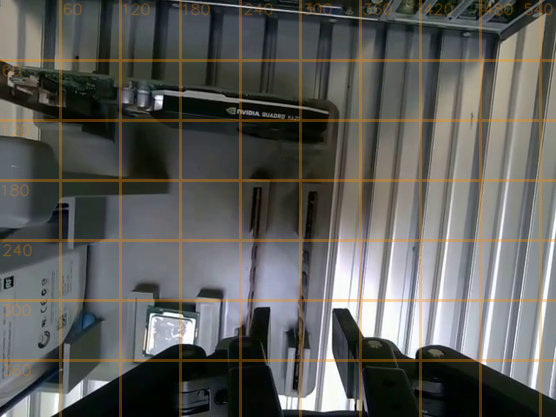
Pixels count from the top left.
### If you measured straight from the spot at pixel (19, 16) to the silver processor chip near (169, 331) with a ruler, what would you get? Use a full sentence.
Going straight from the spot at pixel (19, 16) to the silver processor chip near (169, 331) covers 24.5 centimeters.

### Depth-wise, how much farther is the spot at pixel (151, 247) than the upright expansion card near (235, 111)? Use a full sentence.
From the camera, the spot at pixel (151, 247) is more distant than the upright expansion card near (235, 111) by 7.7 centimeters.

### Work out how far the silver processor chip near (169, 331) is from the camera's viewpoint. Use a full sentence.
The silver processor chip near (169, 331) is at a depth of 23.8 centimeters.

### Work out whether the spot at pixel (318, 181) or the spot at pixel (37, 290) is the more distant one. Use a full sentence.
Given the spot at pixel (318, 181) and the spot at pixel (37, 290), the farther one from the lens is the spot at pixel (318, 181).

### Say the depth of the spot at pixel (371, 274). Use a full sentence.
The distance from the camera to the spot at pixel (371, 274) is 25.3 centimeters.

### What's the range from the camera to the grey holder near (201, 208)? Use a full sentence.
The distance from the camera to the grey holder near (201, 208) is 24.2 centimeters.

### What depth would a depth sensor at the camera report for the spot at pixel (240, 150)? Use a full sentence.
Looking through the camera, the spot at pixel (240, 150) is about 24.0 centimeters away.

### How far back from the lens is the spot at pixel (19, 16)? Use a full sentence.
From the viewpoint of this photo, the spot at pixel (19, 16) is 23.9 centimeters away.

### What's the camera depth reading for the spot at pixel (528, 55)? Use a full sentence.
The camera sees the spot at pixel (528, 55) at a depth of 24.3 centimeters.

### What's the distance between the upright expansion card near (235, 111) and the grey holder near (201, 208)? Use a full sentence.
The estimated distance from the grey holder near (201, 208) to the upright expansion card near (235, 111) is 9.5 centimeters.

